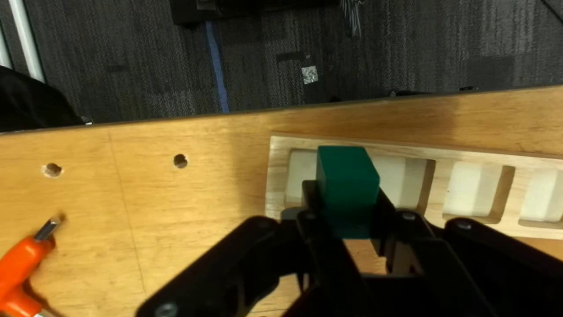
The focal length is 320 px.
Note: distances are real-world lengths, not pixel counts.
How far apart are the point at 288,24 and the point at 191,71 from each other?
337 millimetres

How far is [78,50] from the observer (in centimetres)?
100.8

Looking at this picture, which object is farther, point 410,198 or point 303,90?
point 303,90

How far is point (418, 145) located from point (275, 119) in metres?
0.089

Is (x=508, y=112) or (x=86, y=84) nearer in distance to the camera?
(x=508, y=112)

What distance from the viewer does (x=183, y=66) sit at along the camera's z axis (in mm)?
1023

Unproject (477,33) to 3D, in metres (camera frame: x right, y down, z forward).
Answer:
(0.616, -0.402, 1.023)

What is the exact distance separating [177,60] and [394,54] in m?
0.689

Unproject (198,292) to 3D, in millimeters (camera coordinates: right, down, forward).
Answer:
(-23, 36, 87)

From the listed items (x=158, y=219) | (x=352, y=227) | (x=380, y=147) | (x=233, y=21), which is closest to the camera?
(x=352, y=227)

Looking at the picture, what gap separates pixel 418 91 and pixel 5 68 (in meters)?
1.238

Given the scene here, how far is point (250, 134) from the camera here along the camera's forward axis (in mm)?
198

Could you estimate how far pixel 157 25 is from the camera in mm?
987

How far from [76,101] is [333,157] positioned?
1.152 metres

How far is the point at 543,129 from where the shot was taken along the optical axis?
0.667 ft

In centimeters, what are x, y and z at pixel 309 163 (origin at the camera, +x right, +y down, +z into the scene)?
(1.6, 0.2, 19.7)

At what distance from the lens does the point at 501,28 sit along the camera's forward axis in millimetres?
1020

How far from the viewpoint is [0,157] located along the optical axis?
0.658 feet

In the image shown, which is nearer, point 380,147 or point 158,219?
point 380,147

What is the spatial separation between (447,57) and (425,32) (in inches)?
4.21

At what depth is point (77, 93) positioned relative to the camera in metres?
1.045

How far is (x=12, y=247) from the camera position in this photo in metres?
0.215

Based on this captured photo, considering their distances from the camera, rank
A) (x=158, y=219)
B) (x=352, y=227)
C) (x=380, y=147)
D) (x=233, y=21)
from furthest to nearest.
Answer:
(x=233, y=21), (x=158, y=219), (x=380, y=147), (x=352, y=227)
